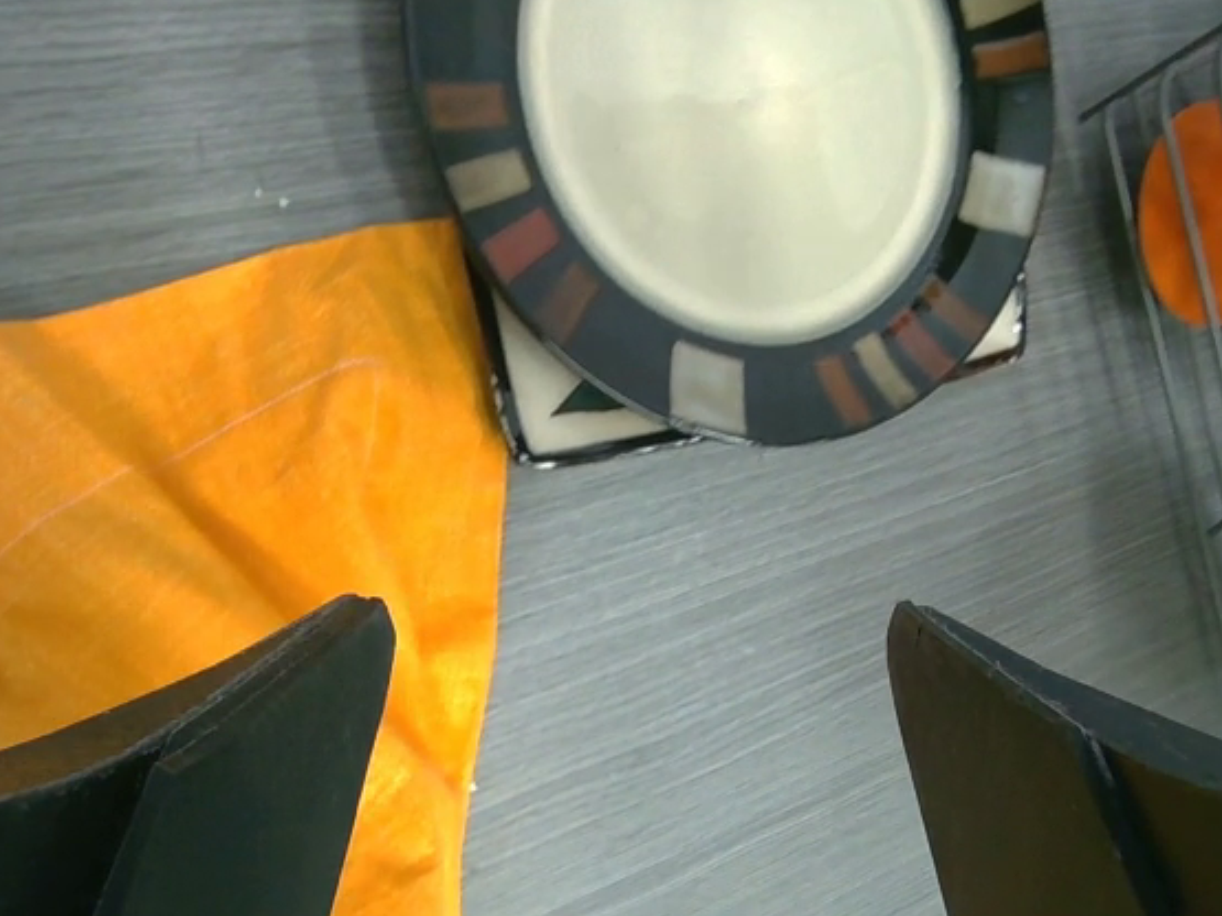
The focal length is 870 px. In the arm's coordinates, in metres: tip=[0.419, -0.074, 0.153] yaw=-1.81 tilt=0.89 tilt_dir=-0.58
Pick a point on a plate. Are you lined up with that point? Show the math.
Plate: pixel (751, 194)
Where the gripper would land if lowered straight down: (479, 547)
Gap right in the picture ≈ 0.089 m
Gap up in the picture ≈ 0.116 m
Picture right, in the arm's axes = (cos(yaw), sin(yaw)) = (cos(-1.81), sin(-1.81)) = (-0.237, -0.972)
Picture up, in the arm's axes = (-sin(yaw), cos(yaw)) = (0.972, -0.237)
Move = gap right · picture right + gap up · picture up = 0.089 · (-0.237, -0.972) + 0.116 · (0.972, -0.237) = (0.092, -0.114) m
New position = tip + move = (0.419, -0.074) + (0.092, -0.114) = (0.511, -0.188) m
Length of the move = √(0.092² + (-0.114)²) = 0.146 m
Lined up (within 0.02 m)? 0.146 ≥ 0.02, so no
